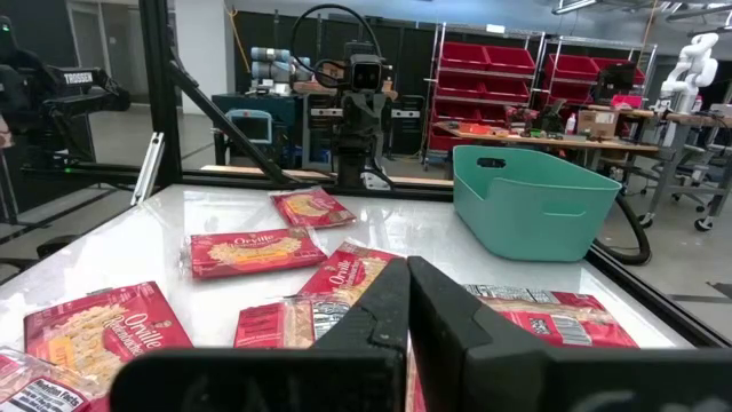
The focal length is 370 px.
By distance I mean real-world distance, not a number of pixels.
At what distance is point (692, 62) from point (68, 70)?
12.266 feet

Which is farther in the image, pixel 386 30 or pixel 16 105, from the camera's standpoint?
pixel 386 30

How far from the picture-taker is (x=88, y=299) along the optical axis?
13.57 inches

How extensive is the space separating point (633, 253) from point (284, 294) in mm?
2985

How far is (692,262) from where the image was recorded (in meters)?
2.62

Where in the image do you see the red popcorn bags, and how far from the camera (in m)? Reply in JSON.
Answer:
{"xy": [249, 251], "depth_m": 0.466}

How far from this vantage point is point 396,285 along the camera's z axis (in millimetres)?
84

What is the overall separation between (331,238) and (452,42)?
3629 millimetres

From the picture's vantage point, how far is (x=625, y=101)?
11.650 ft

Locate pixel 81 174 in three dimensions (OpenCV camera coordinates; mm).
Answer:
(-557, -65, 714)

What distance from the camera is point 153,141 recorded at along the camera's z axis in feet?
2.23

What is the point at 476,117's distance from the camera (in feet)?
12.30

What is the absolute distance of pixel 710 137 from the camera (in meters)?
3.26

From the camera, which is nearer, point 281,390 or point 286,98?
point 281,390

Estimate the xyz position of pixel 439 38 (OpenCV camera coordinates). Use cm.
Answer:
(74.9, -176.0, 382.8)

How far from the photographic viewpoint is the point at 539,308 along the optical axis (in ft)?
1.29

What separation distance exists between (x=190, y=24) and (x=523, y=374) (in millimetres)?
5638

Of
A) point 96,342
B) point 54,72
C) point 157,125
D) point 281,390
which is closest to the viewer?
point 281,390
